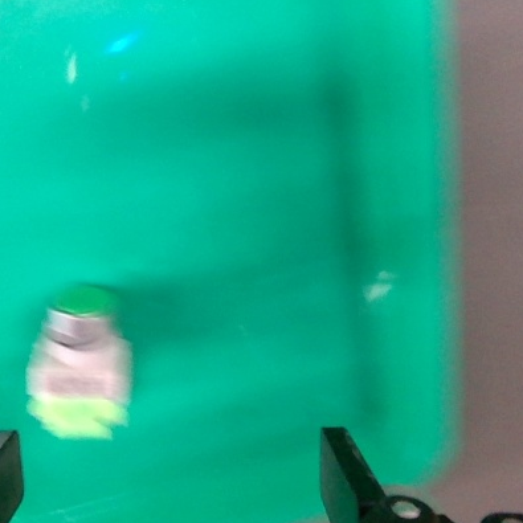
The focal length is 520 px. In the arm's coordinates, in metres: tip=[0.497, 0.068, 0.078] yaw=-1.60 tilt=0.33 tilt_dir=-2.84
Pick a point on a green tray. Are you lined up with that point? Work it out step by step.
Green tray: pixel (203, 131)
Where the gripper would land: (161, 326)
Gap right in the picture: about 0.021 m
Gap up in the picture: about 0.091 m
Picture right, in the arm's axes = (cos(yaw), sin(yaw)) = (cos(-1.60), sin(-1.60)) = (-0.029, -1.000)
Picture up, in the arm's axes = (-sin(yaw), cos(yaw)) = (1.000, -0.029)
Move = gap right * picture right + gap up * picture up = 0.021 * (-0.029, -1.000) + 0.091 * (1.000, -0.029) = (0.090, -0.024) m
Goal = tip + move = (0.497, 0.068) + (0.090, -0.024) = (0.587, 0.044) m
Length of the move = sqrt(0.090^2 + (-0.024)^2) = 0.093 m
Lined up (within 0.02 m)? 0.093 >= 0.02, so no
